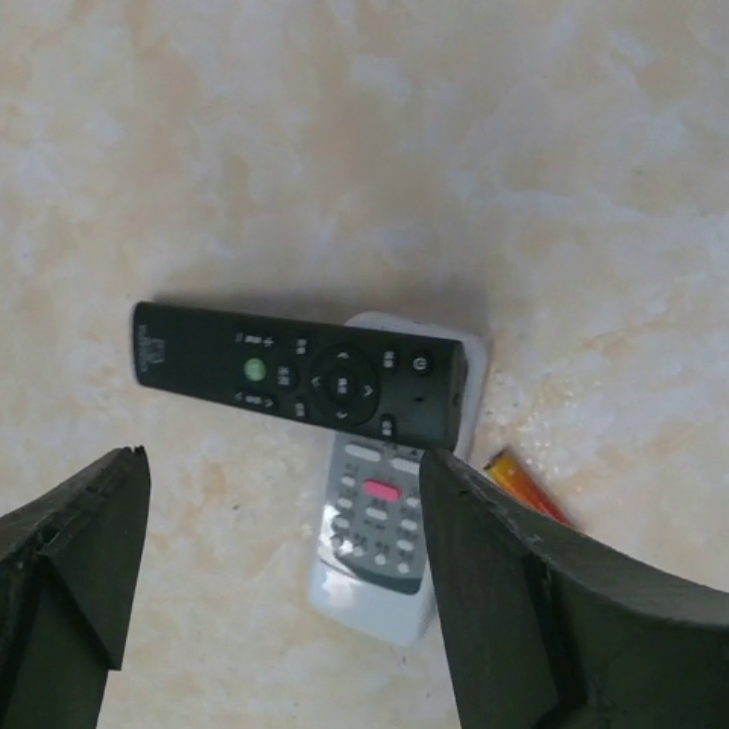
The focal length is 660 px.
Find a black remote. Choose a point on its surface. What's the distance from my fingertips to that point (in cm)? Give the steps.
Where the fingertips would meet: pixel (278, 459), depth ≈ 14.9 cm
Black remote: pixel (356, 380), depth ≈ 23.2 cm
Ahead = object depth − fingertip depth = 23.2 − 14.9 = 8.3 cm
Right of the fingertips ≈ 2.5 cm
Down from the fingertips ≈ -1.6 cm
Distance = √(ahead² + right² + down²) = √(8.3² + 2.5² + (-1.6)²) = 8.8 cm
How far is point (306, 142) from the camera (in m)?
0.25
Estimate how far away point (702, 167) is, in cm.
20.1
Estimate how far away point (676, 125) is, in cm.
20.2
